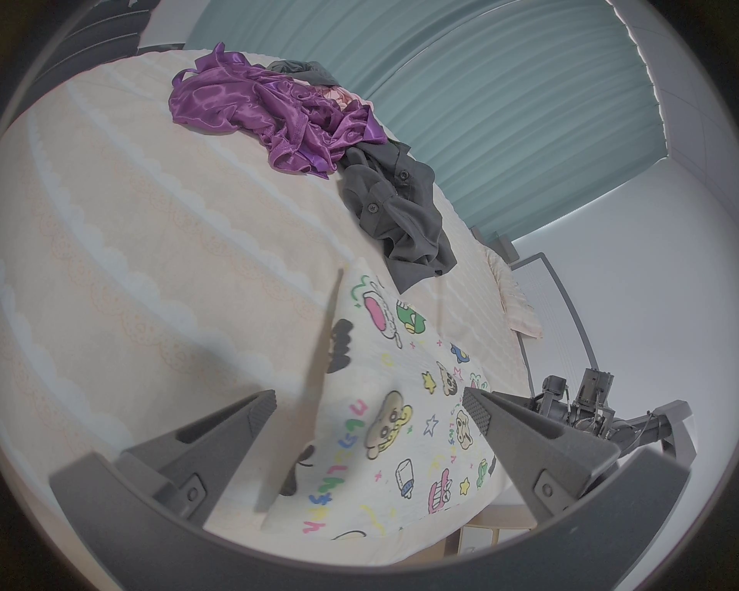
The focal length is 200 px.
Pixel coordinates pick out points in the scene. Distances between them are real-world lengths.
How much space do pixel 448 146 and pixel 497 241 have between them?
987mm

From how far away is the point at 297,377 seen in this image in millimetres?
132

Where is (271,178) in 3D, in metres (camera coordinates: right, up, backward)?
(-0.105, 0.128, -0.185)

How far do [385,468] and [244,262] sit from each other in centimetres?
17.1

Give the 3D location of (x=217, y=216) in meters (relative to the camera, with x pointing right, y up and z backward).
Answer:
(-0.120, 0.063, -0.129)

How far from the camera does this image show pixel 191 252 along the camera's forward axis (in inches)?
4.20

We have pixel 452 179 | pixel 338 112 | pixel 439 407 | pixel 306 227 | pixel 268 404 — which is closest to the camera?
pixel 268 404

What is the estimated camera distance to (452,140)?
42.93 inches

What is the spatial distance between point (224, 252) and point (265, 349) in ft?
0.253

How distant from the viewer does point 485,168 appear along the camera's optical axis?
47.16 inches

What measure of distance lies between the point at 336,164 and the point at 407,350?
11.96 inches

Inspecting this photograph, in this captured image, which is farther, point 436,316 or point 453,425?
point 436,316

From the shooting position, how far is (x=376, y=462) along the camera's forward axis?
0.311 ft

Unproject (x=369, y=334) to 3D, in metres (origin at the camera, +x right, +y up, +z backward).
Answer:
(0.000, -0.027, -0.140)

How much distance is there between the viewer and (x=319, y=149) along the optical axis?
0.743 feet

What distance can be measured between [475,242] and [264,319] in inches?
58.51

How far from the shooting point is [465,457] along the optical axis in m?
0.170

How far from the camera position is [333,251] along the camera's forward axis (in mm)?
211

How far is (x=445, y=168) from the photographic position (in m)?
1.263

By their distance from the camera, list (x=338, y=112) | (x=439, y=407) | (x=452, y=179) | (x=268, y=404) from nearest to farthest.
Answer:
(x=268, y=404) < (x=439, y=407) < (x=338, y=112) < (x=452, y=179)

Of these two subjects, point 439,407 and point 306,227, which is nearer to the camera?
point 439,407

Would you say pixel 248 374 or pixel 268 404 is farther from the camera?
pixel 248 374

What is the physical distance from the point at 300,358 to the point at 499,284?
1325mm
